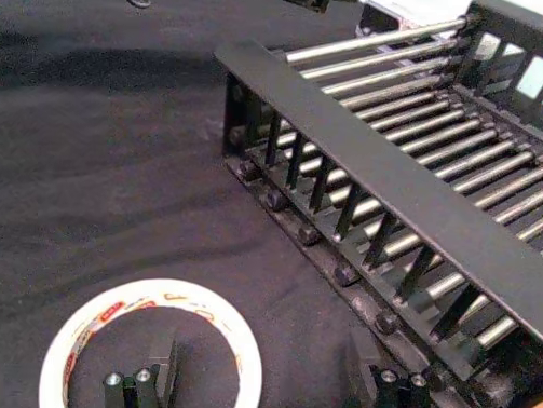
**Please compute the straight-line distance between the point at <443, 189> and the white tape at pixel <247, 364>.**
109 mm

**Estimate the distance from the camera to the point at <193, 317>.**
208 mm

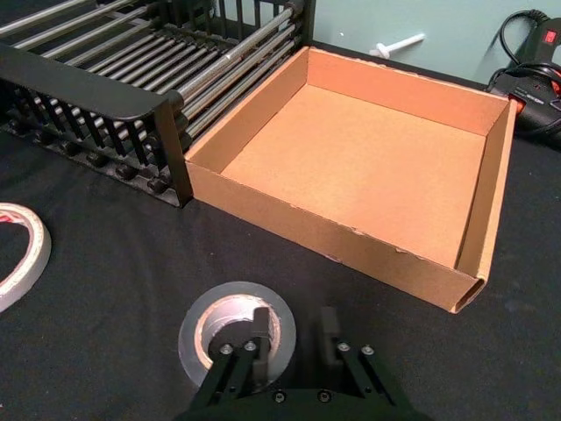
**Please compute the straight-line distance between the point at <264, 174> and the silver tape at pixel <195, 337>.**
143 mm

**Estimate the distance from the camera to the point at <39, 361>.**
186 mm

